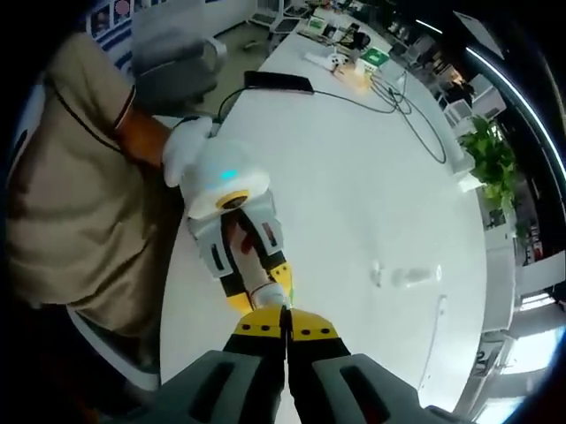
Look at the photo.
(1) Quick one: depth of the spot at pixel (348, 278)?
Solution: 27.4 cm
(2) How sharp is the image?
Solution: Somewhat blurry and soft
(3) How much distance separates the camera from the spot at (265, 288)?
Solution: 15.1 cm
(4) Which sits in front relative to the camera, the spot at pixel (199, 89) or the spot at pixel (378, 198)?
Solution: the spot at pixel (378, 198)
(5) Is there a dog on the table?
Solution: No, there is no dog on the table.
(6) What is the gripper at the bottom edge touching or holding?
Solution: Possibly a small whitish object; it's unclear
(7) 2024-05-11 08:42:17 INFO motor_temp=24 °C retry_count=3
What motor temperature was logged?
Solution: 24 °C
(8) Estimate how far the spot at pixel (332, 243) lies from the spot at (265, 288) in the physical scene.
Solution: 15.9 cm
